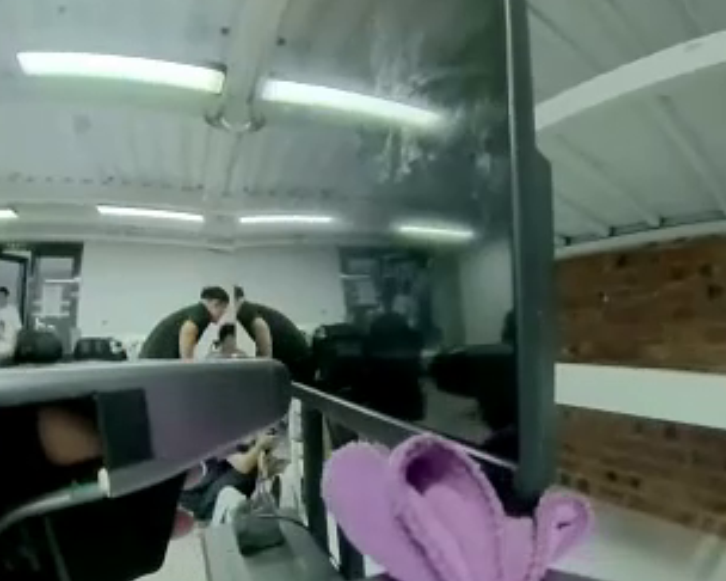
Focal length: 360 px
What distance separates the point at [650, 465] from the camera?
0.751 meters, roughly.
Who's farther from the camera here, the point at [185, 199] or the point at [593, 345]?
I think the point at [185, 199].
Of the two, the point at [703, 448] and the point at [715, 123], which one is farther back?
I think the point at [703, 448].
Is the point at [607, 331] in excess of 0.8 meters from the lens?
Yes.
How far is the point at [177, 388] away from the point at [185, 199]?
Around 4.995 meters.
